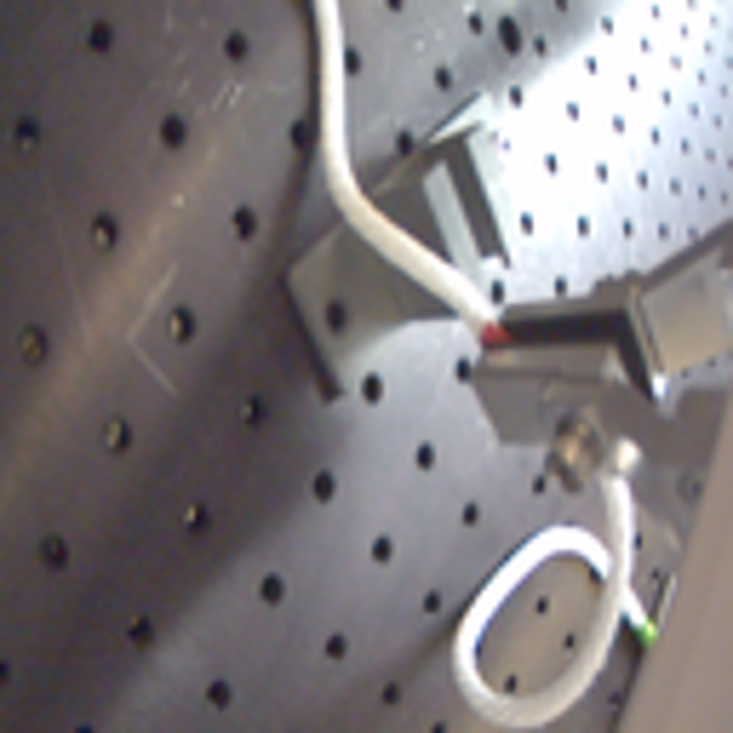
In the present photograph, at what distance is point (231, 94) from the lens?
14.0 centimetres

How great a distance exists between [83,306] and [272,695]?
3.46 inches

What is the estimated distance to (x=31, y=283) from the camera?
0.375ft

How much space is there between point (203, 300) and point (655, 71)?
24.1 cm

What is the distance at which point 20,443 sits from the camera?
113 millimetres

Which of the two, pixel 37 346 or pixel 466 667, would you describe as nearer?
pixel 37 346

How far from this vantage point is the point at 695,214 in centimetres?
28.6

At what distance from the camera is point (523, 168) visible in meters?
0.202

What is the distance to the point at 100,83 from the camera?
0.121 meters

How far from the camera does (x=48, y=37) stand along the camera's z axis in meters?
0.114

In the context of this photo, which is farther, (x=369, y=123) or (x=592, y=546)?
(x=592, y=546)

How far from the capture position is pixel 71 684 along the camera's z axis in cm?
11.9

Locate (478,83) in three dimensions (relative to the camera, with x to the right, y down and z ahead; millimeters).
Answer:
(35, -72, 189)

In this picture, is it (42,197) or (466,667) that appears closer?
(42,197)

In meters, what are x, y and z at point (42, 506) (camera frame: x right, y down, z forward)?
(-0.071, 0.022, 0.116)

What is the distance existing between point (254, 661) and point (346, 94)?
0.116 metres

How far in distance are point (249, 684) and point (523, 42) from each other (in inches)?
7.22
